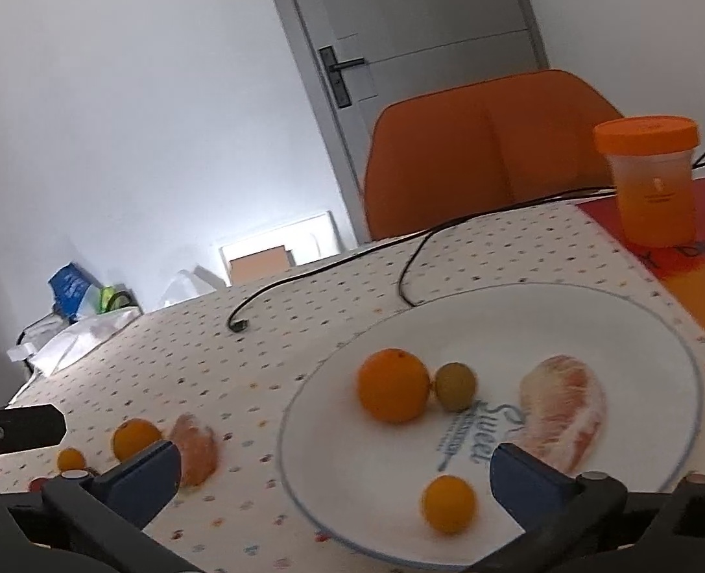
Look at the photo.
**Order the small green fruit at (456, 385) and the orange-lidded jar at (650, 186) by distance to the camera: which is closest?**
Comparing the small green fruit at (456, 385) with the orange-lidded jar at (650, 186), the nearer to the camera is the small green fruit.

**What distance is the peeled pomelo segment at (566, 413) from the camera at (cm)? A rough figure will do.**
Looking through the camera, the peeled pomelo segment at (566, 413) is about 20 cm away.

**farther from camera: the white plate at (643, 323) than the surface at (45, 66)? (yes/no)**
No.

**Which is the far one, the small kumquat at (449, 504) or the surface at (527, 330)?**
Seen from the camera, of the small kumquat at (449, 504) and the surface at (527, 330) the further one is the surface at (527, 330).

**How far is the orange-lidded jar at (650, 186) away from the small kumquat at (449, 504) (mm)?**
The distance from the orange-lidded jar at (650, 186) to the small kumquat at (449, 504) is 328 mm.

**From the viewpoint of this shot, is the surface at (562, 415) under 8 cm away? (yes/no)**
No.

